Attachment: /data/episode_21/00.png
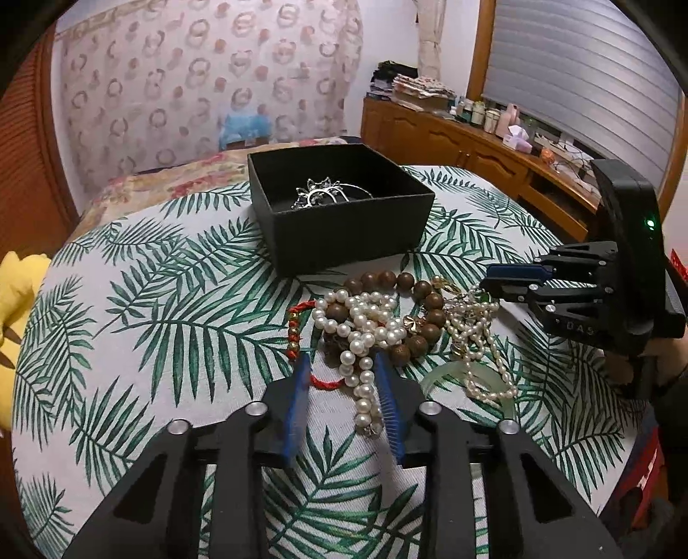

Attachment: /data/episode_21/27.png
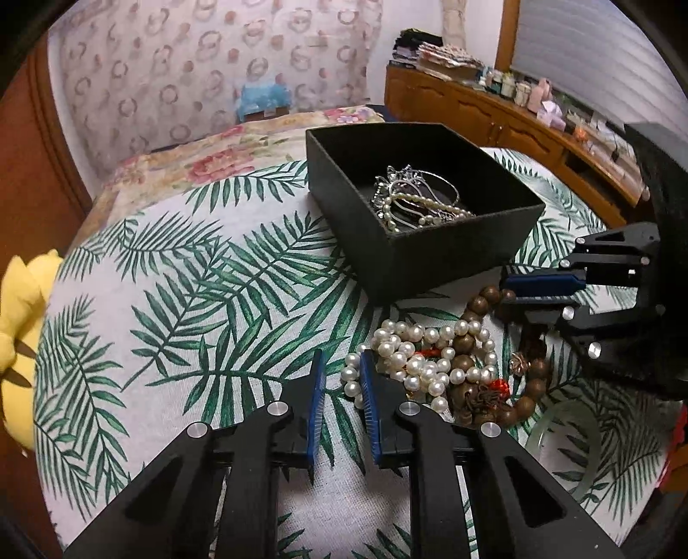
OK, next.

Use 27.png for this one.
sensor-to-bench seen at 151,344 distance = 13 cm
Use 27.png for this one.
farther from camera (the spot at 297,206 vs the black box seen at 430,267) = the spot at 297,206
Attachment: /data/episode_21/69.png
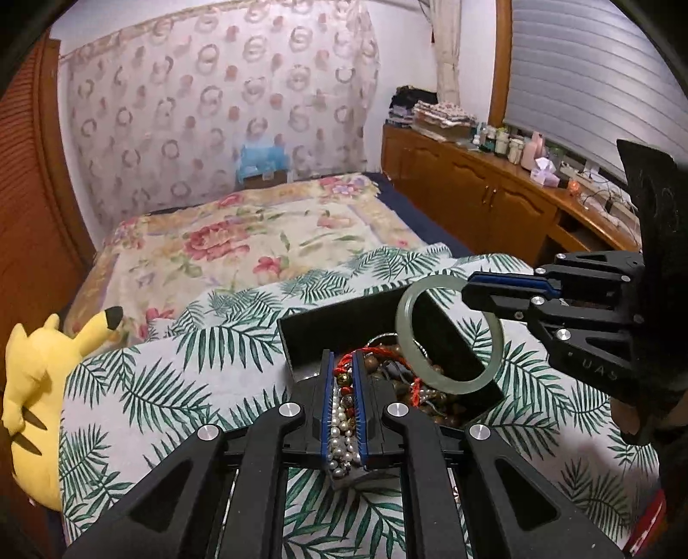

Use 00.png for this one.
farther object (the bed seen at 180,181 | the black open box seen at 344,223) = the bed
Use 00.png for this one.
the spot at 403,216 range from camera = 19 cm
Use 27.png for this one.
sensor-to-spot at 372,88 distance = 164 cm
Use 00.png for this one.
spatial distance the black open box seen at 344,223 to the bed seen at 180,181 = 115 cm
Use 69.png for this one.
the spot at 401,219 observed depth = 104 cm
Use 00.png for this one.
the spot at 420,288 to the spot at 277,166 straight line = 18 cm
